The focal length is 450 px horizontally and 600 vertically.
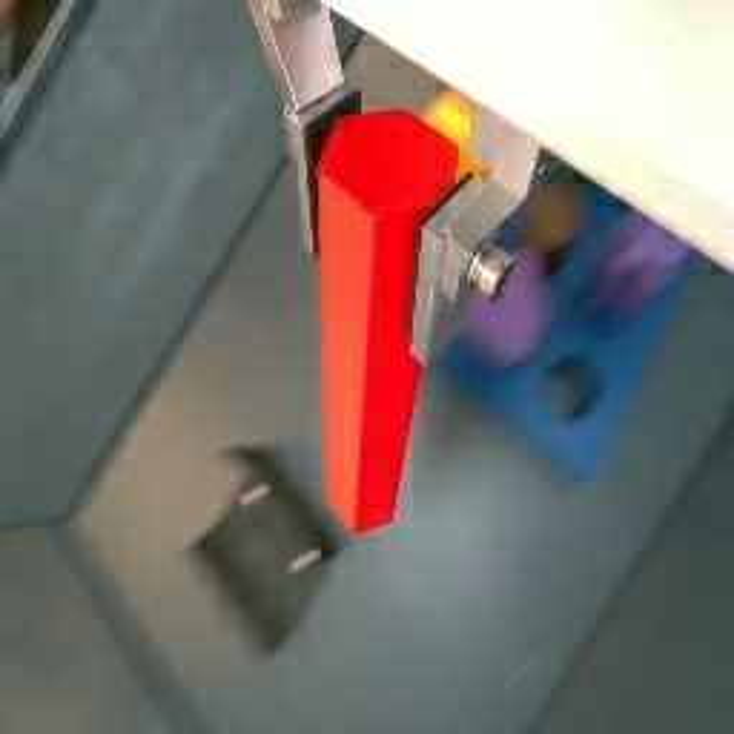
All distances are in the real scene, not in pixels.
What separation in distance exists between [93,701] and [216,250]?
384 millimetres

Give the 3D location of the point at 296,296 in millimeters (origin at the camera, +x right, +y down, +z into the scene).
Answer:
(-69, -59, 501)

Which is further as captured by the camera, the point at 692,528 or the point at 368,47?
the point at 368,47

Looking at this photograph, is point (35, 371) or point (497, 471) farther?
point (35, 371)

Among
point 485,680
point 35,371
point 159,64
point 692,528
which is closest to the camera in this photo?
point 692,528

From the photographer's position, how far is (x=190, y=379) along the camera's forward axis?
52.3cm

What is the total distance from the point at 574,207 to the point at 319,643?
1.256 ft

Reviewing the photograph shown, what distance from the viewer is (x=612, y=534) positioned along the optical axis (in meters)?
0.40

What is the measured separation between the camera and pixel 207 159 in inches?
19.38

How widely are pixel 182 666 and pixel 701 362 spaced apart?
0.57 metres

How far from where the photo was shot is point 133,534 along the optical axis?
521mm

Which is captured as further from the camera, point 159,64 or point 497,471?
point 159,64

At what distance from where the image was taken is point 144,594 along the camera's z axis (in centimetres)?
50.9

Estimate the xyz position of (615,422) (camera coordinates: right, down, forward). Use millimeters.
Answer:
(209, 34, 362)

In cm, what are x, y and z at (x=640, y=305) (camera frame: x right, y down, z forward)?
(20.2, -3.3, 31.8)

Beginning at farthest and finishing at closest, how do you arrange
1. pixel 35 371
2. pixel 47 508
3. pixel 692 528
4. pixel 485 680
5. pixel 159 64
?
pixel 47 508 → pixel 35 371 → pixel 159 64 → pixel 485 680 → pixel 692 528

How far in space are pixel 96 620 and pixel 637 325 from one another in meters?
0.59

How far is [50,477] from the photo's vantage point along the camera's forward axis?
0.52 m

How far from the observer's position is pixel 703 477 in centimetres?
37.7

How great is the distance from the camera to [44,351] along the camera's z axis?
48.7 cm

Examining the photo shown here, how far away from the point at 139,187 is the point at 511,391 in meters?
0.41

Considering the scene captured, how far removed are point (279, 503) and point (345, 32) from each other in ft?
1.31

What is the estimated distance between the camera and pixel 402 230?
0.12 m
